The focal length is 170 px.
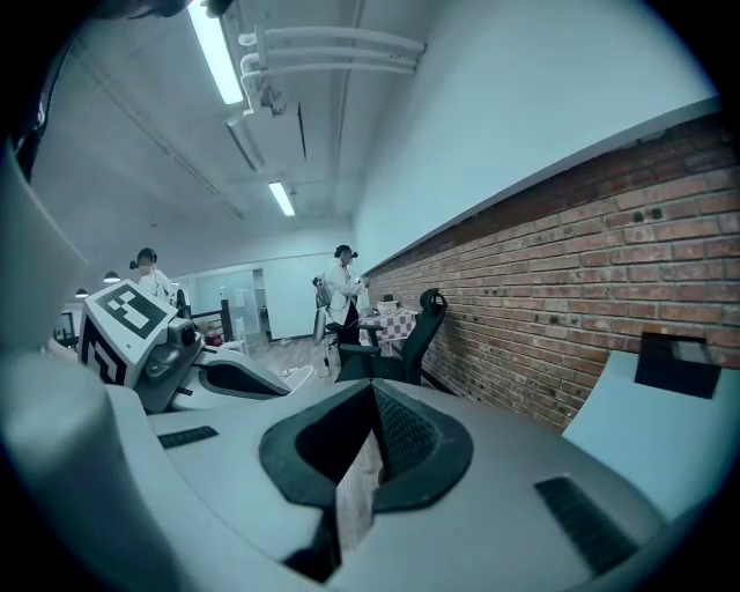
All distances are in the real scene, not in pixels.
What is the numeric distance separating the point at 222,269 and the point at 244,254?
0.83 m

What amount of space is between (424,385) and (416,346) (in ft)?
2.82

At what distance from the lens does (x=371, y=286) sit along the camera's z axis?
3.89 meters

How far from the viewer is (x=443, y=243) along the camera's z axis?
127.8 centimetres

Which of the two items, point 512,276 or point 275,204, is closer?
point 512,276

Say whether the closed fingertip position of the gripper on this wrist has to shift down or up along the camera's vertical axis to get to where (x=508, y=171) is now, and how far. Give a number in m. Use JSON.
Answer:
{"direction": "up", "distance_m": 0.569}

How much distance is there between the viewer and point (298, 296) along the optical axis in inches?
165.10

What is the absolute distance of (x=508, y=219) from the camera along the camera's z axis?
71.0 centimetres

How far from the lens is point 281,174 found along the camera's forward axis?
2.43m

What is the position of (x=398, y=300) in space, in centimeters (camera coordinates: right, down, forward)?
(36.1, 7.4, 240.9)

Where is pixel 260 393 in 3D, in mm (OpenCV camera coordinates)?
(-111, 99, 144)

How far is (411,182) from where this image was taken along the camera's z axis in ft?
4.34

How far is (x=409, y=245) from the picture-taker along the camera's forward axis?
5.219 feet

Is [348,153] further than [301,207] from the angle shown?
No

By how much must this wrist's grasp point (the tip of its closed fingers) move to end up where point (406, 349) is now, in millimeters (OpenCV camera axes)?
(272, 375, 1208)

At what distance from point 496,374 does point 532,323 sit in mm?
414

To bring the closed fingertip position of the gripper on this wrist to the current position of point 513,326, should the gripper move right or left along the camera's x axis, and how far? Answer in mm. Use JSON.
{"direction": "right", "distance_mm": 750}

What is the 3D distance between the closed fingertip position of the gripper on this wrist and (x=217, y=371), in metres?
0.15

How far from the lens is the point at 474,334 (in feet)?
3.50

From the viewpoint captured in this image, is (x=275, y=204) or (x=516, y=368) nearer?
(x=516, y=368)

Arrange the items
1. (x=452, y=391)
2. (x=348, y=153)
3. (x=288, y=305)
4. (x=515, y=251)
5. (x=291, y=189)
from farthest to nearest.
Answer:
(x=288, y=305) → (x=291, y=189) → (x=348, y=153) → (x=452, y=391) → (x=515, y=251)

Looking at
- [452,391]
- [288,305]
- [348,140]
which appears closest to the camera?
[452,391]

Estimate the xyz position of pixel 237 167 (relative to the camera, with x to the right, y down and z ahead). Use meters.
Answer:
(-2.170, -2.060, 2.029)

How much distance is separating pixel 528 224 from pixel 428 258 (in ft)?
3.07

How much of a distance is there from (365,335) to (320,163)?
2.74m

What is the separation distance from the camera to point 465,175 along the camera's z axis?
0.77m

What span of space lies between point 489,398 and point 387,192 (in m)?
2.17
